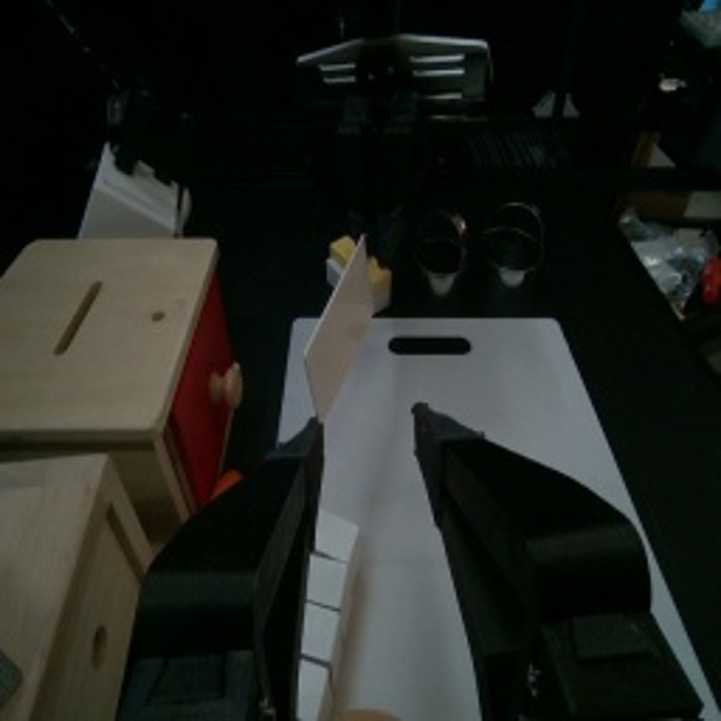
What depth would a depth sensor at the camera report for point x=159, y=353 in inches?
10.2
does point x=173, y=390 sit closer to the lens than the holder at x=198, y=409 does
Yes
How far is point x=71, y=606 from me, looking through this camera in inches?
6.3
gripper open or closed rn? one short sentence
The gripper is open, with a clear gap between its two fingers.
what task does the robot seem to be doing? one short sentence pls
It looks like a tabletop manipulation task, possibly handling the thin pale card or the white blocks near the wooden box with a slot, but the exact goal isn't clear.
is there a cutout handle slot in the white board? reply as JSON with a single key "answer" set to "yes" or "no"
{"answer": "yes"}
